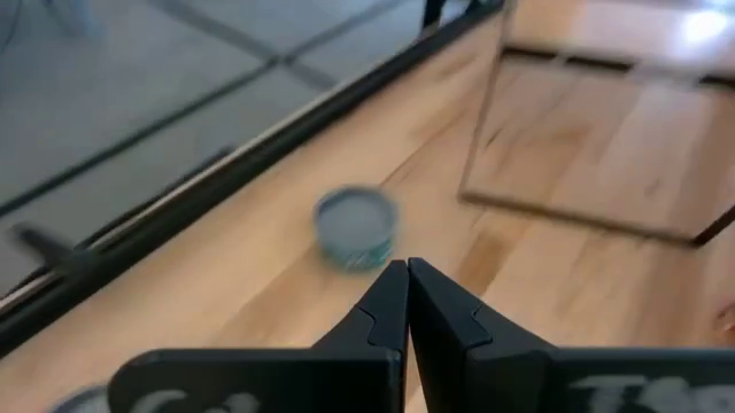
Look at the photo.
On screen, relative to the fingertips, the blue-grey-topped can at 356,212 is higher.
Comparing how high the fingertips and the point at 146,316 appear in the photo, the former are higher.
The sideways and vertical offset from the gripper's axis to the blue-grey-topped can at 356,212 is 2.2 cm left and 4.8 cm down.
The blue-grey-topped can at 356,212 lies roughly 18.9 cm from the fingertips.
